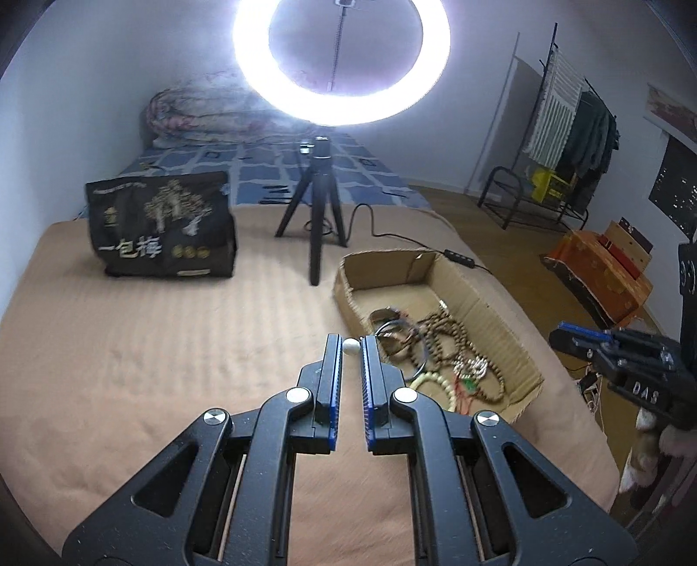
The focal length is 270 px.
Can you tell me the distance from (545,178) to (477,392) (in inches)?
83.35

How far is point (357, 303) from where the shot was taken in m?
0.361

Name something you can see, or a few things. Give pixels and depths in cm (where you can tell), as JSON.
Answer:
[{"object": "cardboard box", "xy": [488, 314], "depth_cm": 32.1}, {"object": "black printed bag", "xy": [161, 222], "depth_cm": 28.8}, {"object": "small white pearl bead", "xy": [351, 346]}, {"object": "black tripod", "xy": [318, 218], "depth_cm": 36.5}, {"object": "cream bead bracelet", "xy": [429, 383]}]

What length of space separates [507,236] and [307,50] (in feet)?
5.636

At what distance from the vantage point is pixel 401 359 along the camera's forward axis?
1.004 feet

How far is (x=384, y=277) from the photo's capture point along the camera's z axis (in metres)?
0.391

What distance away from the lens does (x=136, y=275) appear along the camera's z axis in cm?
31.2

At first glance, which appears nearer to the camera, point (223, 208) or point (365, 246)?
point (223, 208)

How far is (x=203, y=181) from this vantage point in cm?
27.8

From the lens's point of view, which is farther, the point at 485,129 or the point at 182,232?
the point at 485,129

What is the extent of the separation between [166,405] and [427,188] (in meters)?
2.027

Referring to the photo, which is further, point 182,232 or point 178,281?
point 178,281

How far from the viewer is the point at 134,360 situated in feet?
0.725

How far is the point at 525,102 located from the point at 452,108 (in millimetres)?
809

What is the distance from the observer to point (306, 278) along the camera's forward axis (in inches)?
15.39

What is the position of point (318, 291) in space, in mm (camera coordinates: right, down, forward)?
(-44, 22, 376)

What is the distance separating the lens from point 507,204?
213.2 centimetres

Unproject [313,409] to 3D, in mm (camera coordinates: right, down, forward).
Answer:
(-12, 43, 78)
